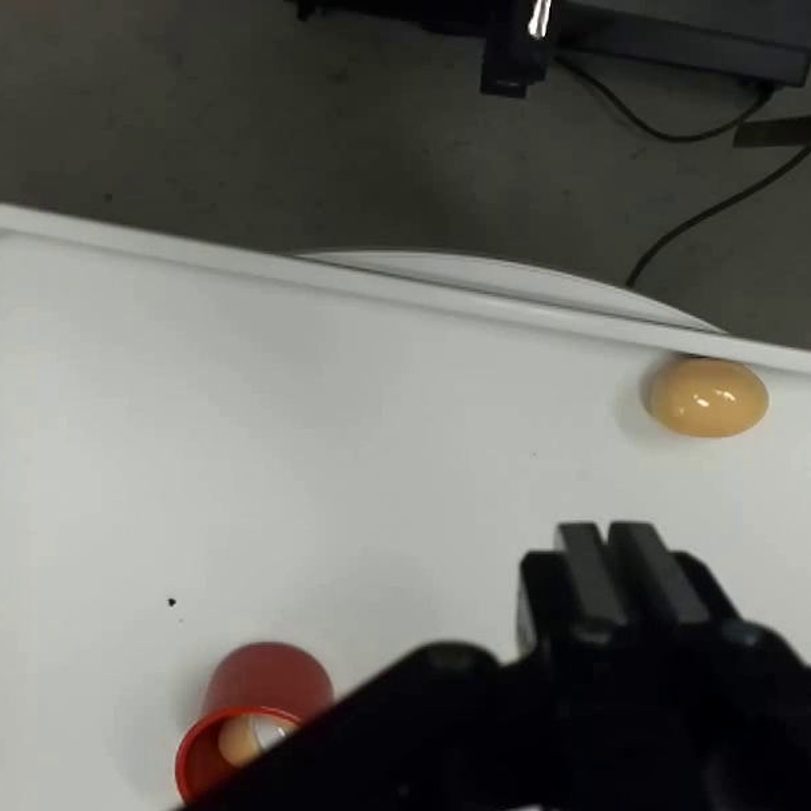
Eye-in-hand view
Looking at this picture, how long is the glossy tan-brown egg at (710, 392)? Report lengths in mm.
65
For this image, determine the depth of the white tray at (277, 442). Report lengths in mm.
595
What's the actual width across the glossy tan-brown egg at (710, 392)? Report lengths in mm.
45
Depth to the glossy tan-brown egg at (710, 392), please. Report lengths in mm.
545
